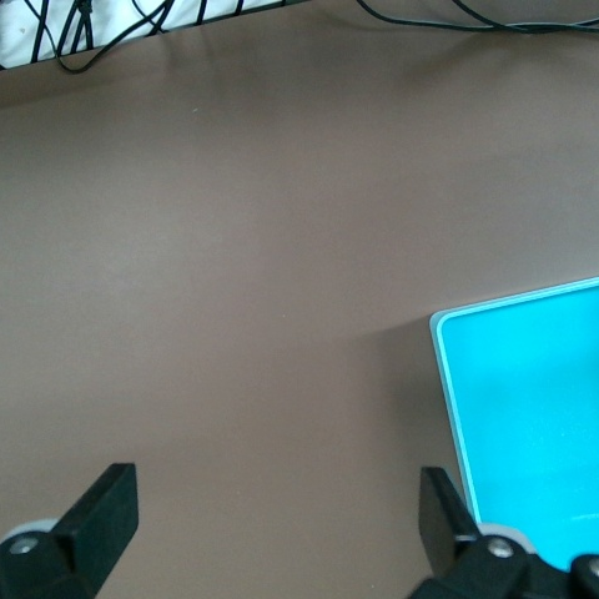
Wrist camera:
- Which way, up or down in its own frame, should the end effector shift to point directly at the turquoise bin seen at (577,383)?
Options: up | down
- down
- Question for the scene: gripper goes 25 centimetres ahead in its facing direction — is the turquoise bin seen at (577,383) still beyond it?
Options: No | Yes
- Yes
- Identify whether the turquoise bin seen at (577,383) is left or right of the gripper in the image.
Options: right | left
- right
